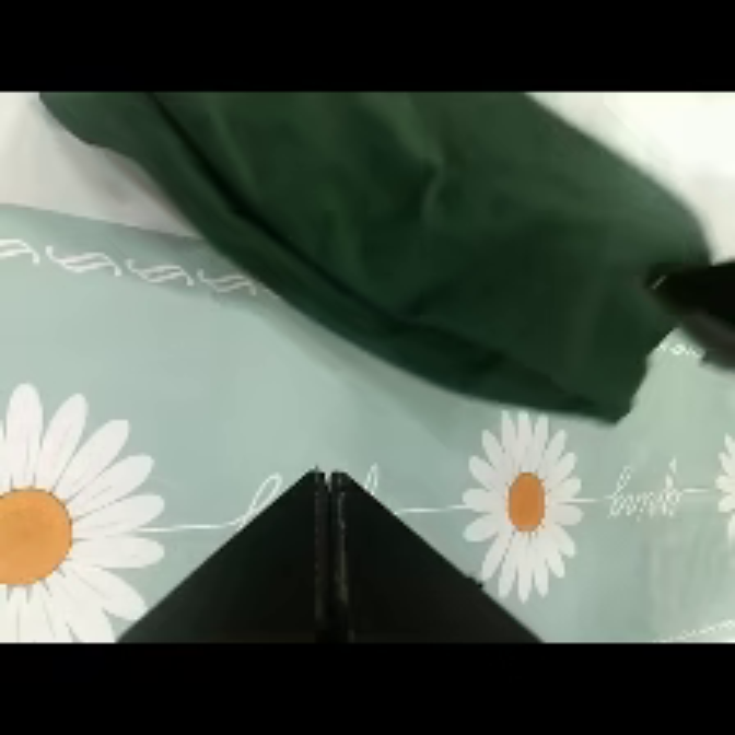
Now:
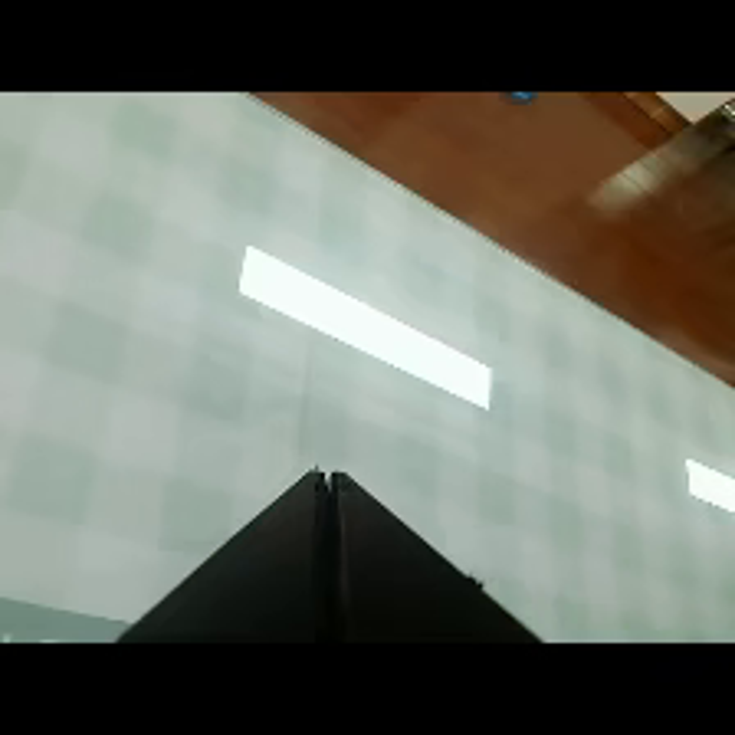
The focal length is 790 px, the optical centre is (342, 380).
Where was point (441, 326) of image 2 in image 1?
out of view
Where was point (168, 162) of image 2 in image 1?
out of view
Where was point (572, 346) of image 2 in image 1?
out of view
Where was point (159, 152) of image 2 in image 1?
out of view
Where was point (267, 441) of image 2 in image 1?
out of view
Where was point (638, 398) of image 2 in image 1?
out of view
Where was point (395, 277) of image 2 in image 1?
out of view
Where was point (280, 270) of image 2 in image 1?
out of view
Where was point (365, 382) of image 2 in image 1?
out of view
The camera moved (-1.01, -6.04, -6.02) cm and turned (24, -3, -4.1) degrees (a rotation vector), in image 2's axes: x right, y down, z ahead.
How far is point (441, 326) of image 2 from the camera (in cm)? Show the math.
In image 1: out of view, so can't triangulate
Depth by eye ≈ 58.5 cm
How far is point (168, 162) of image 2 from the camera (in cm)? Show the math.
In image 1: out of view, so can't triangulate
Depth by eye ≈ 48.4 cm
